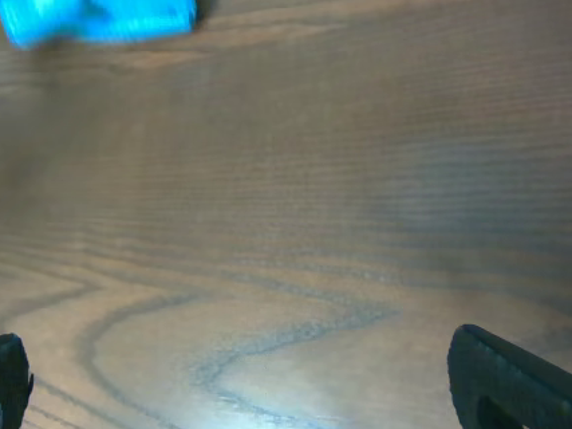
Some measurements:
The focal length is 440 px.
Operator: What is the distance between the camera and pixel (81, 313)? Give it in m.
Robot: Approximately 0.288 m.
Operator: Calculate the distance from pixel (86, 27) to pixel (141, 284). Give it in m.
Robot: That's roughly 0.205 m.
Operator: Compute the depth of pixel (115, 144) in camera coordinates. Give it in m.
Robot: It's about 0.326 m away.
